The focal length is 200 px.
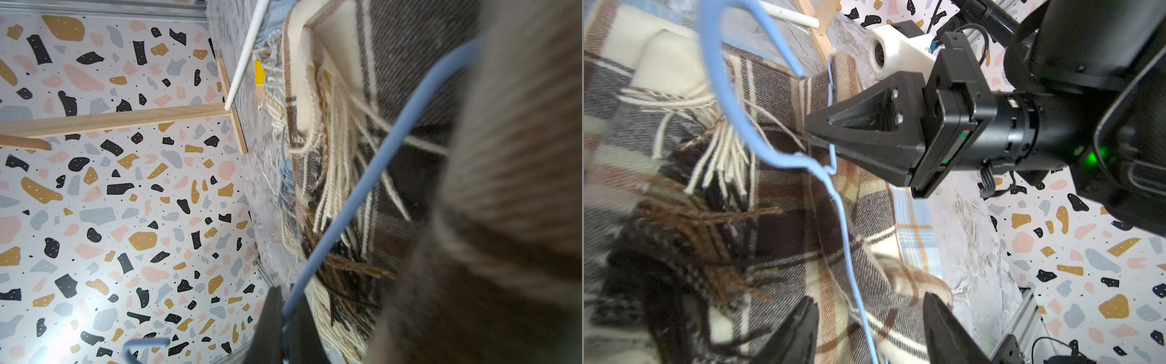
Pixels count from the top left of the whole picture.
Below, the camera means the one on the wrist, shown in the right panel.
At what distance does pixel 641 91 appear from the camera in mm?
154

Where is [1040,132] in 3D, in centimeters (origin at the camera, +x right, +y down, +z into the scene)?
(11.0, -3.4, 13.2)

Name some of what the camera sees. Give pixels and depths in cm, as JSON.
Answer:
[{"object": "scarf", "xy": [789, 252], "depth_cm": 18.7}]

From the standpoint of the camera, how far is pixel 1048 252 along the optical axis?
1.804 ft

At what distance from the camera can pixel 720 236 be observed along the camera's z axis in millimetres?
150

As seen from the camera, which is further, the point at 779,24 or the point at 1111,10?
the point at 779,24

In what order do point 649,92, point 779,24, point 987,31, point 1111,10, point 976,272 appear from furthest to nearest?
point 976,272, point 987,31, point 779,24, point 649,92, point 1111,10

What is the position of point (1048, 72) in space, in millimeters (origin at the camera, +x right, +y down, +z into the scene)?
(111, -69, 128)

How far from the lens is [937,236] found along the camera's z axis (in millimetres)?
393

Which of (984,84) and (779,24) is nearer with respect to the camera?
(984,84)

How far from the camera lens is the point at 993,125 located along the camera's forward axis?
0.417 feet

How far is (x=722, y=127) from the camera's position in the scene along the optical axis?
0.558ft

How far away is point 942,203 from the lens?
442 mm

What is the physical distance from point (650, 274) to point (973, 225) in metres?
0.542

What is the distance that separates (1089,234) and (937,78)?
0.638 m

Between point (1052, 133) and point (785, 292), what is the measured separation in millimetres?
229

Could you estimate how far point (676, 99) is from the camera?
0.162 meters

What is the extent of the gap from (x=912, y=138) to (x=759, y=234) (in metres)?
0.146
